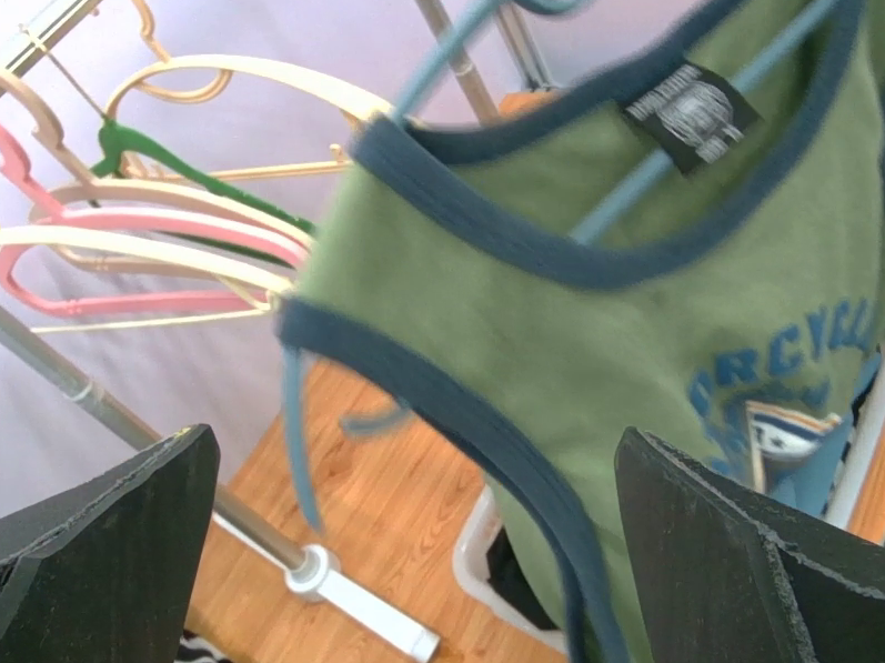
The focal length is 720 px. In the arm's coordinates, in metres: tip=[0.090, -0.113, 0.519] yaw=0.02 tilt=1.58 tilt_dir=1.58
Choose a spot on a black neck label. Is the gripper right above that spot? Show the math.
Black neck label: pixel (693, 111)
Spot straight below the gripper: below the picture
Error right in the picture ≈ 0.081 m
Error up in the picture ≈ 0.166 m
Picture right, in the arm's axes = (cos(yaw), sin(yaw)) = (cos(0.02), sin(0.02)) = (1.000, 0.020)
Picture up, in the arm's axes = (-sin(yaw), cos(yaw)) = (-0.020, 1.000)
Move = error right × picture right + error up × picture up = 0.081 × (1.000, 0.020) + 0.166 × (-0.020, 1.000) = (0.078, 0.168) m
Target = tip + move = (0.090, -0.113) + (0.078, 0.168) = (0.168, 0.055) m
Length of the move = √(0.078² + 0.168²) = 0.185 m
Lined up (within 0.02 m)? 0.185 ≥ 0.02, so no
